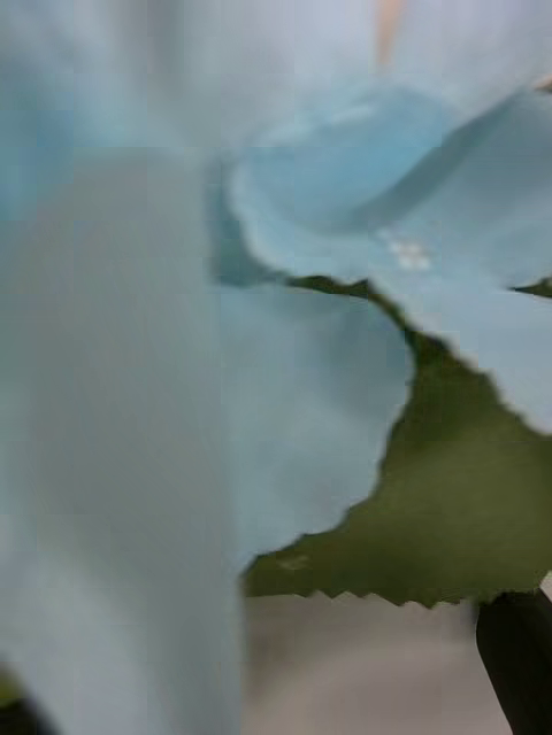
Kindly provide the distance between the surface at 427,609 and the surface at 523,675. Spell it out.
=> two centimetres
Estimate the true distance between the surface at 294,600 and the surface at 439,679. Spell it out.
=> four centimetres
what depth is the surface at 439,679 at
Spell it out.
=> eleven centimetres
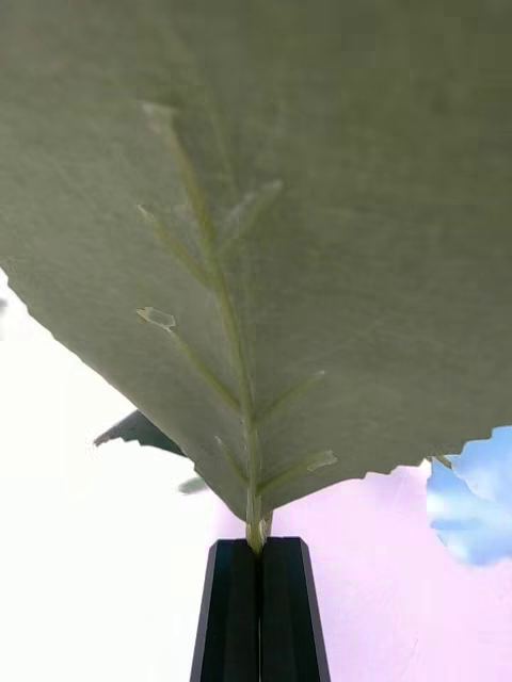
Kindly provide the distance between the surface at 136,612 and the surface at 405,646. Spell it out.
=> fifteen centimetres
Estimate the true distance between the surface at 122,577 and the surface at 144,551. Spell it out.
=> two centimetres
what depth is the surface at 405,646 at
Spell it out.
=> seventeen centimetres
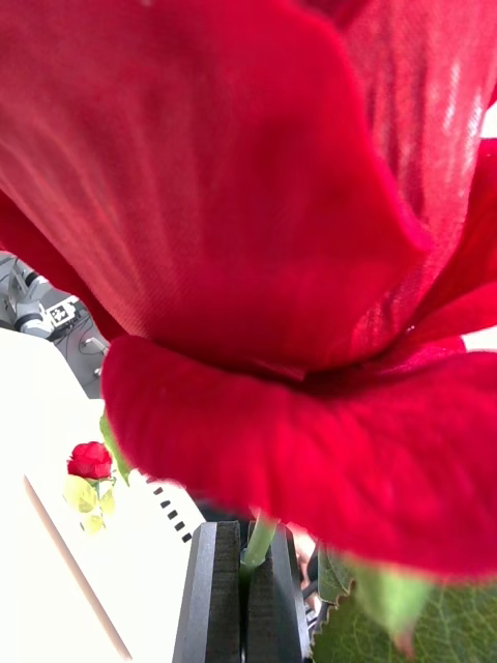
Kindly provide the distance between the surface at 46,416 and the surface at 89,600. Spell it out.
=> thirty-one centimetres
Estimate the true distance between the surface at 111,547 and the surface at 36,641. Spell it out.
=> twenty-one centimetres
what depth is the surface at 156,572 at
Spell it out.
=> seventy centimetres
